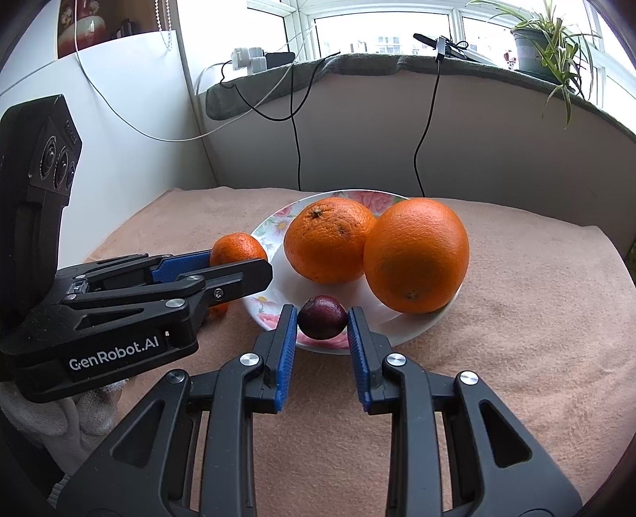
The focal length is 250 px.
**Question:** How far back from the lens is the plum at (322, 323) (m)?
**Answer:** around 0.113 m

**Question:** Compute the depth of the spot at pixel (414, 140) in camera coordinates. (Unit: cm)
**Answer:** around 36.3 cm

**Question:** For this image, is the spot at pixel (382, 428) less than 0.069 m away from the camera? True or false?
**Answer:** false

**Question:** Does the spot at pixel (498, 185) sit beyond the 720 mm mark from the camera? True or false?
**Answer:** false

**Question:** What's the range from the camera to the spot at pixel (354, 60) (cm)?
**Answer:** around 31.1 cm

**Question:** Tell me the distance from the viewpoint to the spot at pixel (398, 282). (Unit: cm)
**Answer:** around 11.6 cm

